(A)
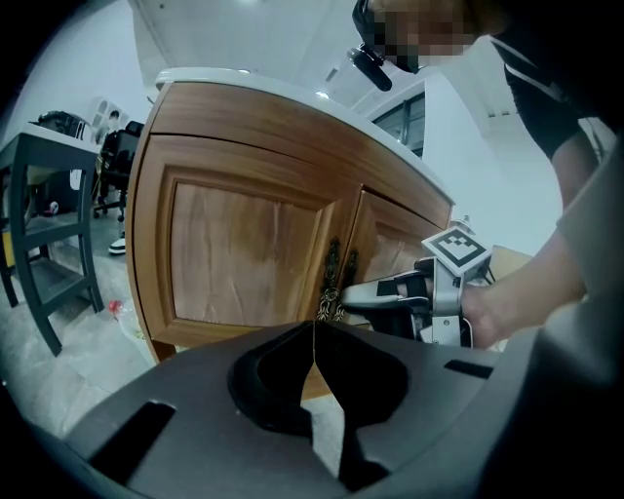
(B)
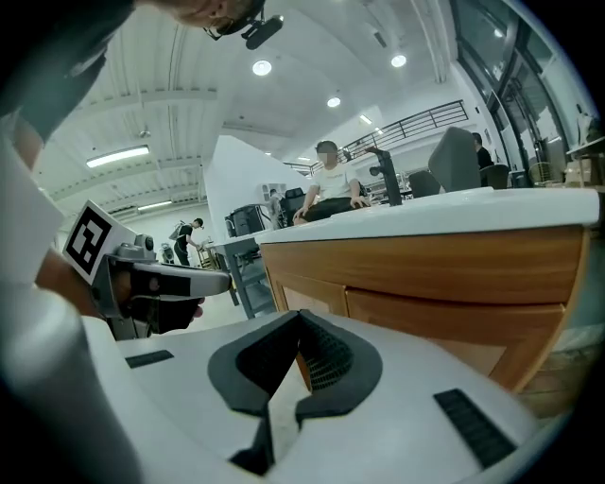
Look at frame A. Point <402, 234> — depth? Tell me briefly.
I'd estimate 0.233 m.

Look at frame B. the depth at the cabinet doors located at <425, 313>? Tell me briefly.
About 0.117 m from the camera.

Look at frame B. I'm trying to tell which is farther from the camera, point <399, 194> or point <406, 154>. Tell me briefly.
Point <406, 154>, it's more distant.

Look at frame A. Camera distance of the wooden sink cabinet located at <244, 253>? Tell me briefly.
0.161 m.

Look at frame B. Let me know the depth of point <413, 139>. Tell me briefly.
I'd estimate 3.491 m.

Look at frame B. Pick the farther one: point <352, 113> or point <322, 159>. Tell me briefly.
Point <352, 113>, I'd say.

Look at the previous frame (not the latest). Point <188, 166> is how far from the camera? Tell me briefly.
Maybe 0.114 m.

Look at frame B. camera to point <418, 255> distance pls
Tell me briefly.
0.117 m or so.

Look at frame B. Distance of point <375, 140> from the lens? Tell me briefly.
About 4.594 m from the camera.

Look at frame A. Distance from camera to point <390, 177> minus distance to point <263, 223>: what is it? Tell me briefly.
Looks like 0.033 m.

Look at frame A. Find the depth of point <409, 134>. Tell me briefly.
About 2.870 m.

